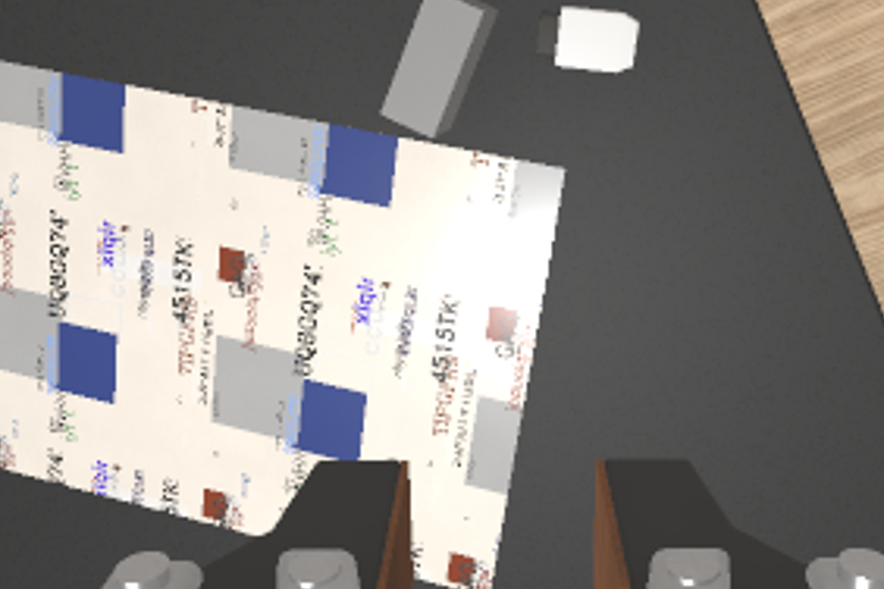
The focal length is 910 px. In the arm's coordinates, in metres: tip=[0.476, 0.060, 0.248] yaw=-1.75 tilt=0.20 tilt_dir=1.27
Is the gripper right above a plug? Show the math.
Plug: at (587, 39)
Where the gripper would land: (633, 144)
Offset right in the image ≈ -0.017 m
Offset up in the image ≈ 0.042 m
Image right, in the arm's axes = (cos(yaw), sin(yaw)) = (cos(-1.75), sin(-1.75)) = (-0.178, -0.984)
Image up, in the arm's axes = (-sin(yaw), cos(yaw)) = (0.984, -0.178)
Move = offset right * image right + offset up * image up = -0.017 * (-0.178, -0.984) + 0.042 * (0.984, -0.178) = (0.044, 0.009) m
New position = tip + move = (0.476, 0.060) + (0.044, 0.009) = (0.520, 0.069) m
Length of the move = sqrt(0.044^2 + 0.009^2) = 0.045 m
Lined up (within 0.02 m)? 0.045 >= 0.02, so no
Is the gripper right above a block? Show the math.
Block: at (437, 61)
Where the gripper would land: (633, 144)
Offset right in the image ≈ -0.072 m
Offset up in the image ≈ 0.035 m
Image right, in the arm's axes = (cos(yaw), sin(yaw)) = (cos(-1.75), sin(-1.75)) = (-0.178, -0.984)
Image up, in the arm's axes = (-sin(yaw), cos(yaw)) = (0.984, -0.178)
Move = offset right * image right + offset up * image up = -0.072 * (-0.178, -0.984) + 0.035 * (0.984, -0.178) = (0.047, 0.065) m
New position = tip + move = (0.476, 0.060) + (0.047, 0.065) = (0.523, 0.125) m
Length of the move = sqrt(0.047^2 + 0.065^2) = 0.080 m
Lined up (within 0.02 m)? 0.080 >= 0.02, so no
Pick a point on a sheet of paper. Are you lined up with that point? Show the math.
Sheet of paper: at (230, 302)
Where the gripper would land: (633, 144)
Offset right in the image ≈ -0.181 m
Offset up in the image ≈ -0.077 m
Image right, in the arm's axes = (cos(yaw), sin(yaw)) = (cos(-1.75), sin(-1.75)) = (-0.178, -0.984)
Image up, in the arm's axes = (-sin(yaw), cos(yaw)) = (0.984, -0.178)
Move = offset right * image right + offset up * image up = -0.181 * (-0.178, -0.984) + (-0.077) * (0.984, -0.178) = (-0.044, 0.192) m
New position = tip + move = (0.476, 0.060) + (-0.044, 0.192) = (0.432, 0.252) m
Length of the move = sqrt((-0.044)^2 + 0.192^2) = 0.197 m
Lined up (within 0.02 m)? 0.197 >= 0.02, so no
